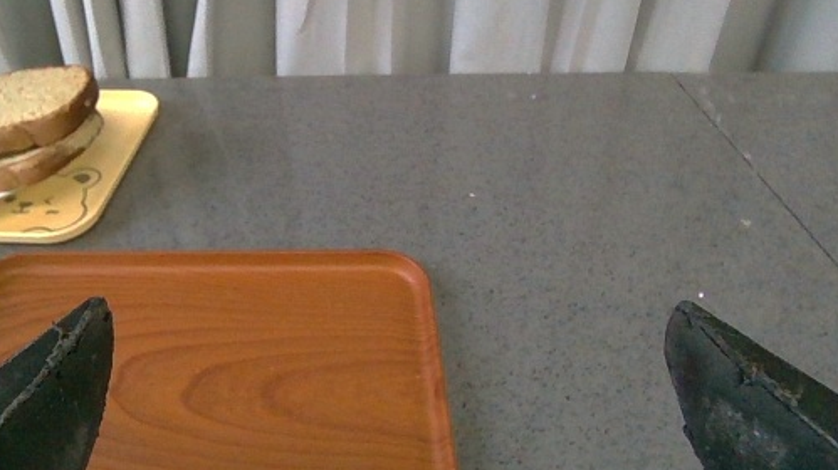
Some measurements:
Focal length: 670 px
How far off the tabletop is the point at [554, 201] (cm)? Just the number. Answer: 0.0
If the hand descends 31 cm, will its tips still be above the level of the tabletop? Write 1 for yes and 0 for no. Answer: 0
